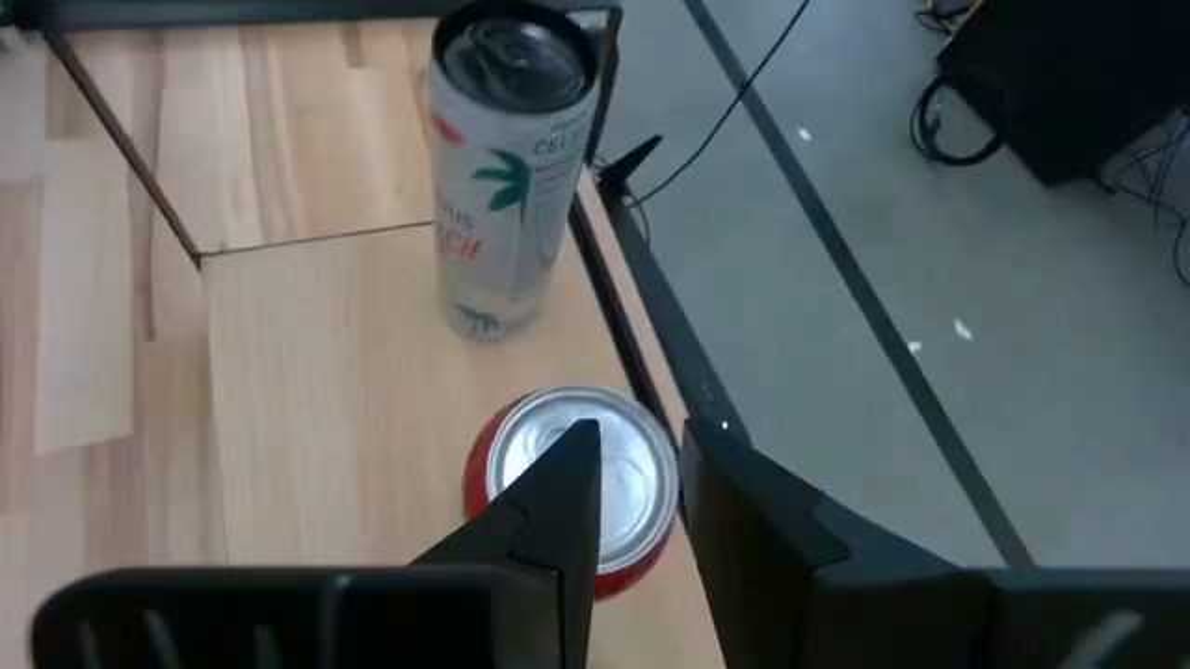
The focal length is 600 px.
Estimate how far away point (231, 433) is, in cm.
27.5
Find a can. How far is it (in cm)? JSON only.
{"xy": [514, 71], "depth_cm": 19.6}
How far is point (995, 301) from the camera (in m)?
1.67
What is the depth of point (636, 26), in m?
1.95
